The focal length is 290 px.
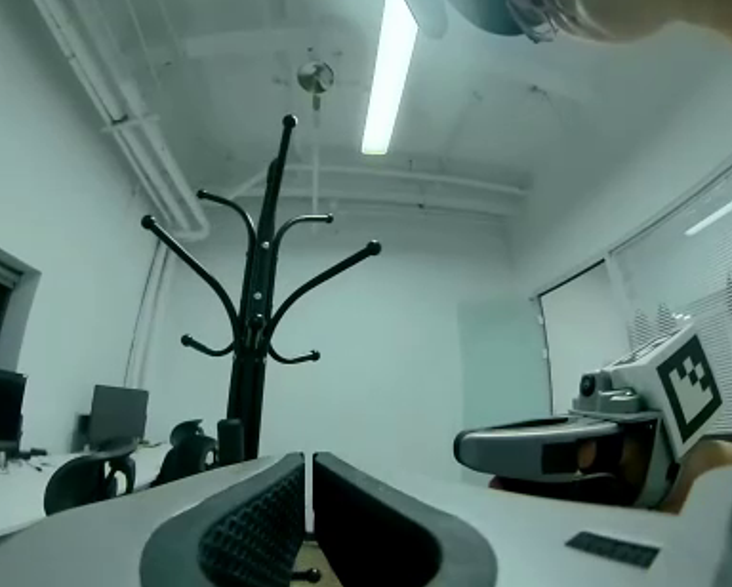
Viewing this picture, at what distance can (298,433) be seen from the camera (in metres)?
2.299

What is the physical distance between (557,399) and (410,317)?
1.737 meters

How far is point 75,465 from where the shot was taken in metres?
0.305

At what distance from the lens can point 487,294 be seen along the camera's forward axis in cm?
316.6

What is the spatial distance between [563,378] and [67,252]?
4241 millimetres

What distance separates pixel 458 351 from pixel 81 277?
10.777 ft

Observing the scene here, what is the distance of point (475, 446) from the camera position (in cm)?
16.9

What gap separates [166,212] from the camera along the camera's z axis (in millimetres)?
2257

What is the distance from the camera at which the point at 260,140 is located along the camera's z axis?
260.8 cm

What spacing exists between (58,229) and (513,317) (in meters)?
4.010

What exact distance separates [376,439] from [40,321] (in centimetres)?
270.3

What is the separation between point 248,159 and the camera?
2.805 metres

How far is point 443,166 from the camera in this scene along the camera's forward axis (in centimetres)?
310.8

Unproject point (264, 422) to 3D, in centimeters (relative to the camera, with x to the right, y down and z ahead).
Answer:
(-87.1, 114.3, 226.7)

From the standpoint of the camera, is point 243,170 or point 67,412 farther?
point 243,170

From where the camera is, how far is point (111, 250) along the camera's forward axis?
5.505ft

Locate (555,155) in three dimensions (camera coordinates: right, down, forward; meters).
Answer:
(2.024, -1.442, 2.736)

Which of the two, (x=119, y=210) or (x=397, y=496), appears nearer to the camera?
(x=397, y=496)

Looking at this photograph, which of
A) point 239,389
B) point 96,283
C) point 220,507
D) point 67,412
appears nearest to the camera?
point 220,507

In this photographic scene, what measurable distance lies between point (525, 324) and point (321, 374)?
224.4 cm

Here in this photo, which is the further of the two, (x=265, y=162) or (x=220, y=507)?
(x=265, y=162)

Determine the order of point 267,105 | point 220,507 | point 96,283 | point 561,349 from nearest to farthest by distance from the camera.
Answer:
1. point 220,507
2. point 96,283
3. point 267,105
4. point 561,349

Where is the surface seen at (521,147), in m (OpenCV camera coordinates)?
(1.677, -1.531, 2.826)
